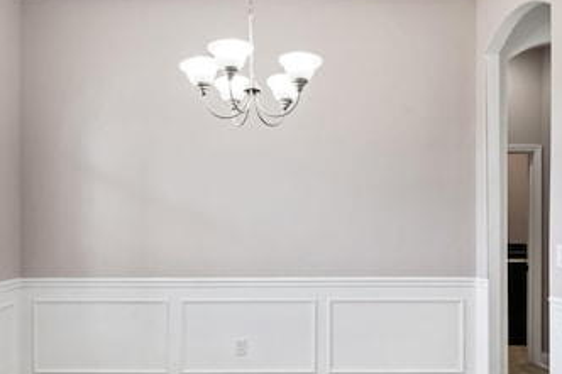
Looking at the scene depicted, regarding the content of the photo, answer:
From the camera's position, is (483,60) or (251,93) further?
(483,60)

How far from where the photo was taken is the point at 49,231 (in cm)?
388

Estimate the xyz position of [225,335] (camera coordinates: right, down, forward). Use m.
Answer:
(-0.39, 1.06, 3.91)

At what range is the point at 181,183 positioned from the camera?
3.95m

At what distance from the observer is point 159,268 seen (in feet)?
12.9

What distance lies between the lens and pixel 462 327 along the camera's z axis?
400 centimetres

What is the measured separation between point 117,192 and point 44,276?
80 centimetres

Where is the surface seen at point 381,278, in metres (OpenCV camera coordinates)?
(0.70, 0.65, 4.01)

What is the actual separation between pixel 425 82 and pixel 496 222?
1094mm

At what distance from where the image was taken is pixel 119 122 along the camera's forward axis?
3.96 metres

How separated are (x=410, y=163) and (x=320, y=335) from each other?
1.37m

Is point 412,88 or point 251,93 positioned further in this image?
point 412,88

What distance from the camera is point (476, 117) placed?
13.5 ft

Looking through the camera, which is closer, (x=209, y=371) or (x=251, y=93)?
(x=251, y=93)

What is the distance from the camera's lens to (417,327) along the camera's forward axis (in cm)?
400

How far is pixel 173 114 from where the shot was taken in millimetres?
3974

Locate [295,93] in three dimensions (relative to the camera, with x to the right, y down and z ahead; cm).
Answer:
(6, -41, 261)

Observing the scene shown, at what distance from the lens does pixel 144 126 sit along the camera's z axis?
3.96 meters

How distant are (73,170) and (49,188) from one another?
21cm

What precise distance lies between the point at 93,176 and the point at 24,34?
3.65 feet

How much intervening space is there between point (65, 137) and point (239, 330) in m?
1.84
